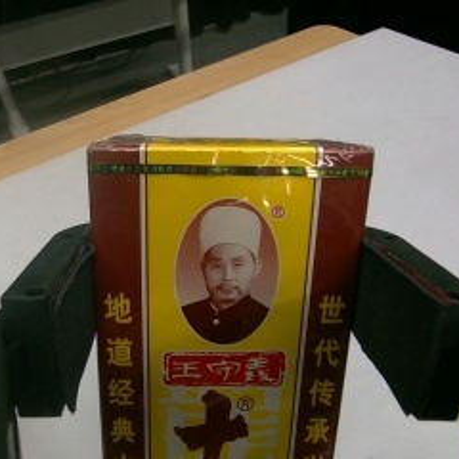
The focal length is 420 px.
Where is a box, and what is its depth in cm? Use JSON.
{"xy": [228, 215], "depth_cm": 8.3}
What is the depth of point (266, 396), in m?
0.092
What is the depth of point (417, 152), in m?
0.340
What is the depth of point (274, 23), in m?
2.103
